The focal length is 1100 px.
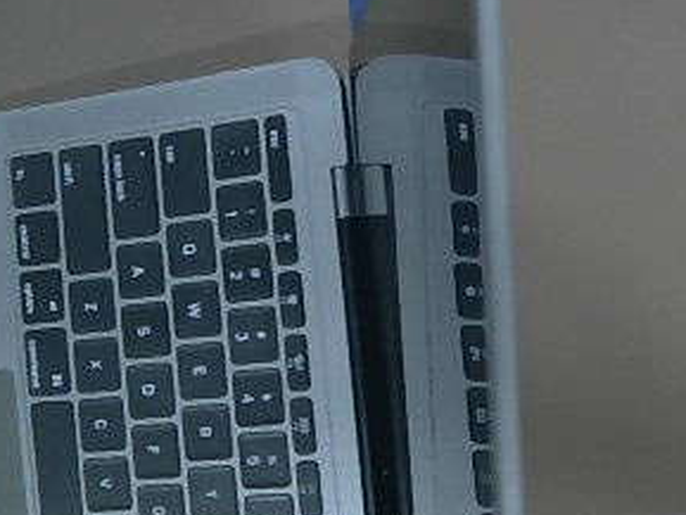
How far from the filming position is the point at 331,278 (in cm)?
36.2

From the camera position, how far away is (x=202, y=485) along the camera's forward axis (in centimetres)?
37.0

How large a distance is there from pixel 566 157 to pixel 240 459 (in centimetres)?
14.6

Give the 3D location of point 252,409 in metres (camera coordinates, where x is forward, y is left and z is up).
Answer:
(0.367, 0.030, -0.050)

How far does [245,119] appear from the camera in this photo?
370 millimetres

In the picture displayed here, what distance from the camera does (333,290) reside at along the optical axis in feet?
1.185

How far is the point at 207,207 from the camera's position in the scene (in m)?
0.372

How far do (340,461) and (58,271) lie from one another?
0.116 m

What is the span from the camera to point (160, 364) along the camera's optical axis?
37.4cm

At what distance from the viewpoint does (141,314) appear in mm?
376

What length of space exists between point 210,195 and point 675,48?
0.159 metres

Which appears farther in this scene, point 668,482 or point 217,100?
point 217,100

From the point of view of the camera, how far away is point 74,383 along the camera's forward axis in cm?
38.2

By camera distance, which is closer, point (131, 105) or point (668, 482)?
point (668, 482)

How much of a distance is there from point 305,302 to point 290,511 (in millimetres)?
69

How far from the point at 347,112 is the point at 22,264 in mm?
124

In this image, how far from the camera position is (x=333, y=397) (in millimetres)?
361

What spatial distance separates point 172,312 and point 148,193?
0.134 ft

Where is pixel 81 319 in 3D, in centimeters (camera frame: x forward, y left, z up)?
(38.1, 8.8, -2.1)

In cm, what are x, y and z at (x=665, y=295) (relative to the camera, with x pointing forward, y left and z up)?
(34.8, -10.4, -1.2)

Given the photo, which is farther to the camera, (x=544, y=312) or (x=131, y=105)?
(x=131, y=105)
